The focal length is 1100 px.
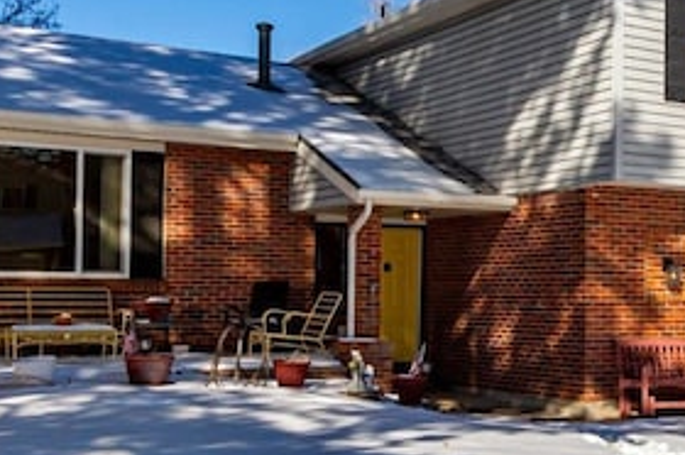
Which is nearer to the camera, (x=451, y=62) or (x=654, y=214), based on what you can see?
(x=654, y=214)

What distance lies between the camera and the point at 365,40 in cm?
1707

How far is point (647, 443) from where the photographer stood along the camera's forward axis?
969 cm

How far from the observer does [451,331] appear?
1523 cm

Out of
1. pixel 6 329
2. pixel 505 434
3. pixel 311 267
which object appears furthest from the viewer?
pixel 311 267

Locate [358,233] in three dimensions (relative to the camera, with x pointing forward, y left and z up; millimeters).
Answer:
(13275, -189, -67)

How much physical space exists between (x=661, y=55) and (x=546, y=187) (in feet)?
6.75

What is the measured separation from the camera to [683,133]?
1275 cm

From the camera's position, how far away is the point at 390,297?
51.0 ft

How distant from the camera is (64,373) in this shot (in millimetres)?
11340

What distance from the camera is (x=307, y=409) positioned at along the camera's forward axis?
32.0ft

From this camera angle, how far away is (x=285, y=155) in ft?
47.7

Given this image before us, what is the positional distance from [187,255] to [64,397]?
4459 millimetres

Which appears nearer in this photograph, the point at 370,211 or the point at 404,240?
the point at 370,211

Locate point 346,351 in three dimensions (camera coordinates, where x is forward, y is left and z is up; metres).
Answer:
(12.40, -0.04, -1.37)

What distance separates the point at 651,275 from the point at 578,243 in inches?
38.1

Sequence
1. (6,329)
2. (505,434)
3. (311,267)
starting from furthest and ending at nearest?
(311,267), (6,329), (505,434)

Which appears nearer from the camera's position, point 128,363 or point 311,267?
point 128,363

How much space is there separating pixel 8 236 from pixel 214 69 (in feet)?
17.0

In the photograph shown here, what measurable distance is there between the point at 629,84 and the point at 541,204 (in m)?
1.97

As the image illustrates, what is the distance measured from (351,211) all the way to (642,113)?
3670 mm

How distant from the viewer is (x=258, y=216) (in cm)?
1447

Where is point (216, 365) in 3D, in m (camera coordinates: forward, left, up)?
(11.12, 1.26, -1.37)
